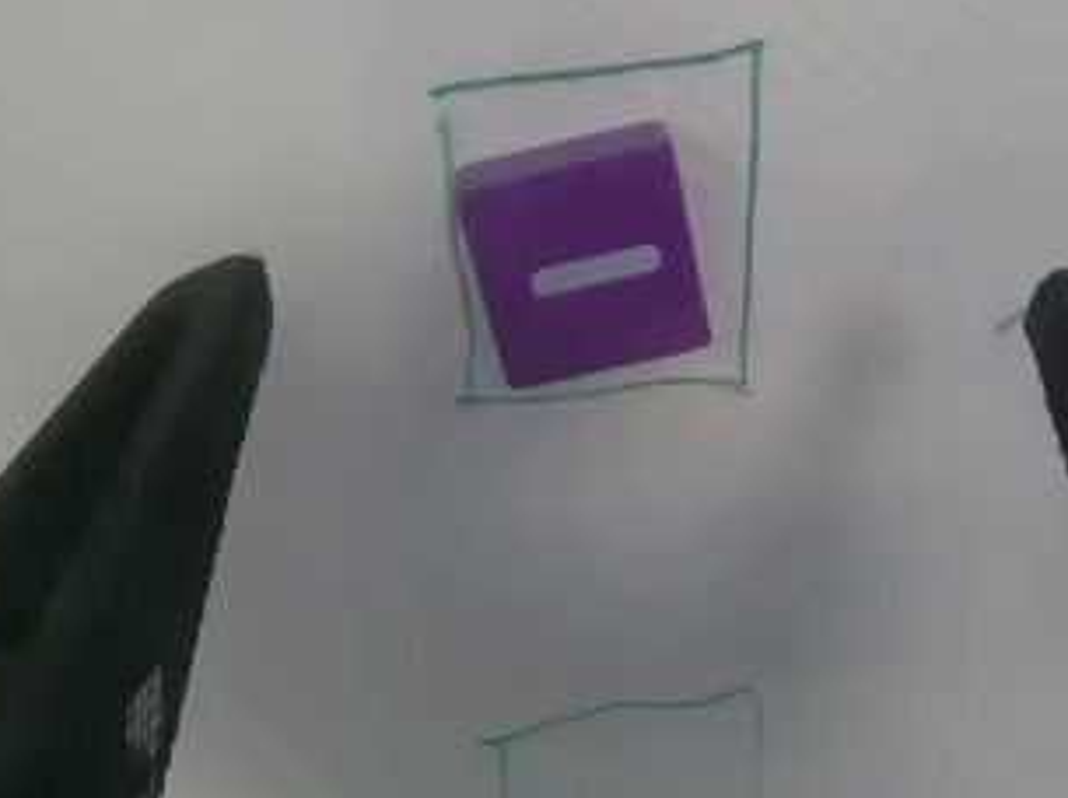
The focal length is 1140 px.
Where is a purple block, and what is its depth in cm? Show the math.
Location: (572, 204)
Endpoints: (558, 145), (609, 367)
Apparent size = √((609 − 558)² + (367 − 145)²) = 228 px
Real size ≈ 3.2 cm
Distance = focal length × real size / apparent size = 1140 × 3.2 / 228 = 16.0 cm
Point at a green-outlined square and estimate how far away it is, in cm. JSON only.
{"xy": [751, 47], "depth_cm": 15.9}
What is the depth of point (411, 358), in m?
0.175
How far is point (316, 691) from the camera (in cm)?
19.9
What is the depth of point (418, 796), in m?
0.209
